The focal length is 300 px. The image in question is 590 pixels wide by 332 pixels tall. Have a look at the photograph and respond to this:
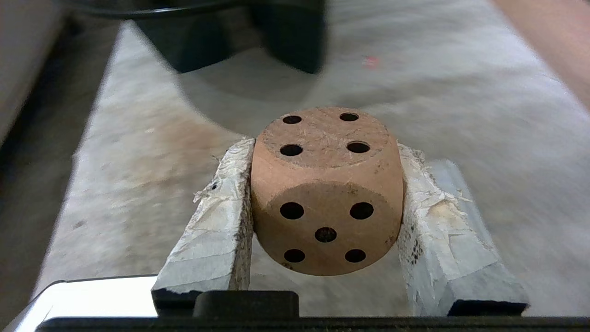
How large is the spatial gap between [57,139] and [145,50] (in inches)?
18.75

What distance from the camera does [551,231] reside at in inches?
25.39

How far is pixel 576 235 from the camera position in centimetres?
63.4

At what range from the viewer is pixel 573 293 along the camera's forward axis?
0.58m

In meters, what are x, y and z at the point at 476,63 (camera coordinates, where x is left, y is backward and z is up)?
(-0.570, -0.925, 0.328)

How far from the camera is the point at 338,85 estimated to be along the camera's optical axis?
3.129ft

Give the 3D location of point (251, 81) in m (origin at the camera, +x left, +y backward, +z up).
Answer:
(0.154, -1.021, 0.296)

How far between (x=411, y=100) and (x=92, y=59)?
1.27 m

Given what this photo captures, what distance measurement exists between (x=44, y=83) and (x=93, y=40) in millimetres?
279

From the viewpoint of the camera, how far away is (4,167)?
971 mm

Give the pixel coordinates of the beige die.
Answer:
(327, 191)

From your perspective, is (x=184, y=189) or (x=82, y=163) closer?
(x=184, y=189)

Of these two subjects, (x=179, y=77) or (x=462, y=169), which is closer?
(x=462, y=169)

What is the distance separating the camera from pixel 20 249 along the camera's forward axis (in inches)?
31.72

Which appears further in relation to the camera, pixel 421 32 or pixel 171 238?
pixel 421 32

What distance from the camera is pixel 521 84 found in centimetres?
86.0

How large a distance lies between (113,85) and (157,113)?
0.911 feet

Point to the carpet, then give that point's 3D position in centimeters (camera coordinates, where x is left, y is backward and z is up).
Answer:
[461, 115], at (-46.7, -83.1, 14.6)

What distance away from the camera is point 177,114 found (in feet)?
3.24
